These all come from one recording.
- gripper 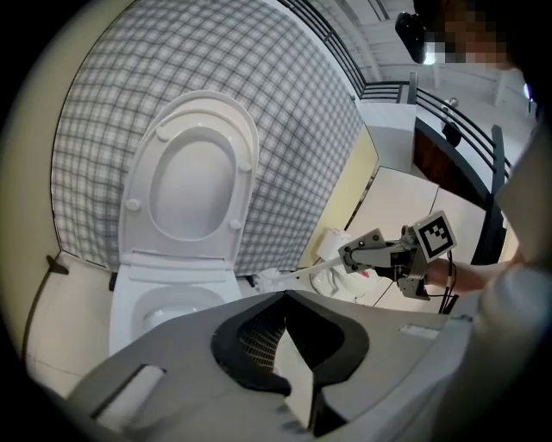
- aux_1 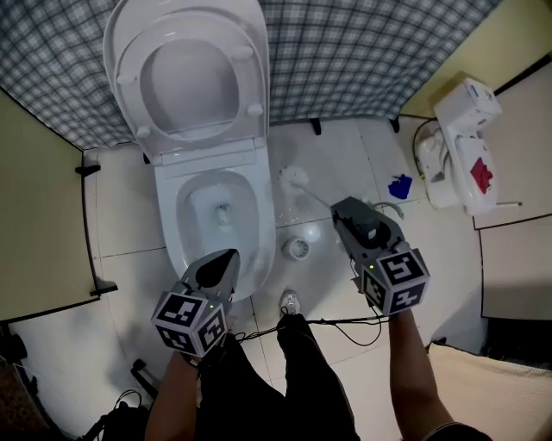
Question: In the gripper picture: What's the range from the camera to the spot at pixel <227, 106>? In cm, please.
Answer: About 32.2 cm from the camera.

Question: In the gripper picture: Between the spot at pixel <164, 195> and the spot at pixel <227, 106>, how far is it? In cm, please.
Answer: Best guess: 34.0 cm.

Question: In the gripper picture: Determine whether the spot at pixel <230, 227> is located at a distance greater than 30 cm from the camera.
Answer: Yes.

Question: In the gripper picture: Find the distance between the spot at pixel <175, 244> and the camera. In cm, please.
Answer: About 32.6 cm from the camera.

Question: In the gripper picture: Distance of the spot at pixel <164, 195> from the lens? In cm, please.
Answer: Approximately 31.1 cm.

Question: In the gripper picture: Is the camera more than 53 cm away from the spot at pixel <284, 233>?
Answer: Yes.

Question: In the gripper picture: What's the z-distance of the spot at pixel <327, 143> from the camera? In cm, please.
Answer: About 86.9 cm from the camera.

